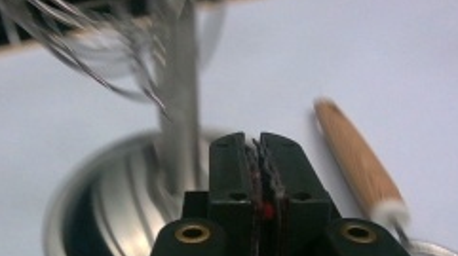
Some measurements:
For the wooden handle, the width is 0.02 m.
